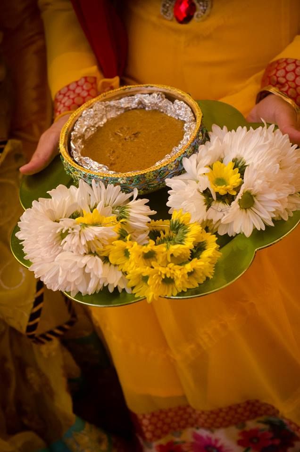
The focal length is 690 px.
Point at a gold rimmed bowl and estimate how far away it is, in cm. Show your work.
Pixel: (144, 175)
Endpoints: (63, 162), (202, 127)
Size in the image = √((202 − 63)² + (162 − 127)²) = 143 px
True size ≈ 17.8 cm
Distance = focal length × true size / size in the image = 690 × 17.8 / 143 = 85.9 cm
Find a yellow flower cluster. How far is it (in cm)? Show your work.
Pixel: (167, 257)
Endpoints: (119, 269), (217, 244)
Size in the image = √((217 − 119)² + (269 − 244)²) = 101 px
True size ≈ 11.0 cm
Distance = focal length × true size / size in the image = 690 × 11.0 / 101 = 75.1 cm
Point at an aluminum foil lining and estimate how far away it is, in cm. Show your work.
Pixel: (118, 108)
Endpoints: (71, 136), (189, 107)
Size in the image = √((189 − 71)² + (136 − 107)²) = 122 px
True size ≈ 16.5 cm
Distance = focal length × true size / size in the image = 690 × 16.5 / 122 = 93.3 cm
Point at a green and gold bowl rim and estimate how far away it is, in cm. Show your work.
Pixel: (116, 97)
Endpoints: (59, 143), (198, 105)
Size in the image = √((198 − 59)² + (143 − 105)²) = 144 px
True size ≈ 19.4 cm
Distance = focal length × true size / size in the image = 690 × 19.4 / 144 = 93.0 cm
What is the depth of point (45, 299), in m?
1.092
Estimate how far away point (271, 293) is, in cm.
94.4
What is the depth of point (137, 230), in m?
0.793
